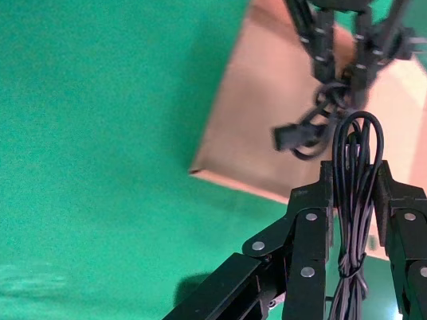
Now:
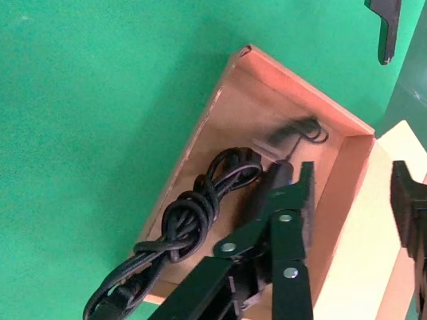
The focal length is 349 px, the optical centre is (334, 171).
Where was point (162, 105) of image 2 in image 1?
[202, 38]
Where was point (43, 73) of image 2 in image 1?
[117, 16]
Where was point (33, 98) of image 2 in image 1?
[113, 34]
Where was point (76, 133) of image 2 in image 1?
[144, 60]
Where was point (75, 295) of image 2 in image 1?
[158, 183]
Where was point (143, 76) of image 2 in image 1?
[186, 15]
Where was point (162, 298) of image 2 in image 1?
[221, 180]
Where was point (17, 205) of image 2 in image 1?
[112, 114]
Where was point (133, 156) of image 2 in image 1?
[186, 77]
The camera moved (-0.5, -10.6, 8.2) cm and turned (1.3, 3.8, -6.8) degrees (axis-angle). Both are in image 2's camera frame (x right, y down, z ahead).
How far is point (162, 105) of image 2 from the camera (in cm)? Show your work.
In image 1: (202, 38)
Lens distortion: small
Without the rotation = (202, 38) rotated by (-1.3, -3.8, 6.8) degrees = (193, 27)
Disparity in y = 27 - 105 = -78 px
Pixels from centre = 27 - 171 = -144 px
Depth = (focal length * move down - pixels from centre * move ahead) / disparity = (349 * (-10.6) - (-144) * 8.2) / (-78) = (-3699.4 - (-1180.8)) / (-78) = -2518.6 / (-78) = 32.3 cm
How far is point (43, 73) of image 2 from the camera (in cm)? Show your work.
In image 1: (117, 16)
Lens distortion: small
Without the rotation = (117, 16) rotated by (-1.3, -3.8, 6.8) degrees = (107, -8)
Disparity in y = -8 - 73 = -81 px
Pixels from centre = -8 - 171 = -179 px
Depth = (focal length * move down - pixels from centre * move ahead) / disparity = (349 * (-10.6) - (-179) * 8.2) / (-81) = (-3699.4 - (-1467.8)) / (-81) = -2231.6 / (-81) = 27.6 cm
